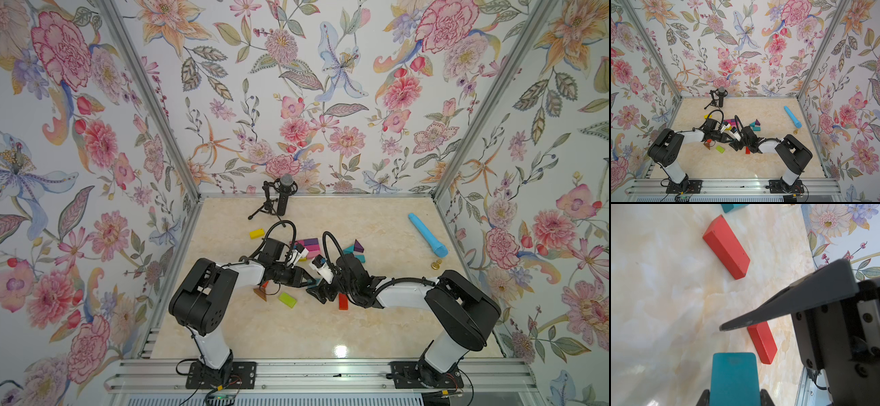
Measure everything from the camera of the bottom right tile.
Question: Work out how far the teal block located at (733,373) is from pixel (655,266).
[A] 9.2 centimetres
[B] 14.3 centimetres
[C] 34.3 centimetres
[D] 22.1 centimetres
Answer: [A] 9.2 centimetres

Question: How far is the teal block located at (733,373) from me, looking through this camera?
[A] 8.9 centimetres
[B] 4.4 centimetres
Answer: [A] 8.9 centimetres

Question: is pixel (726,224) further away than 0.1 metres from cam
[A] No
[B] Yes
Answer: [B] Yes

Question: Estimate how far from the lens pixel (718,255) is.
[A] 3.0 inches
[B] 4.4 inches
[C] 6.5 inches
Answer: [C] 6.5 inches

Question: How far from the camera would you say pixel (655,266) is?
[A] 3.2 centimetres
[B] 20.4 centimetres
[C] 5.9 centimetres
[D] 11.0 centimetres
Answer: [D] 11.0 centimetres

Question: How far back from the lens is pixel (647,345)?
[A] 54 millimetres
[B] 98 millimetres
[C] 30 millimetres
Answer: [B] 98 millimetres

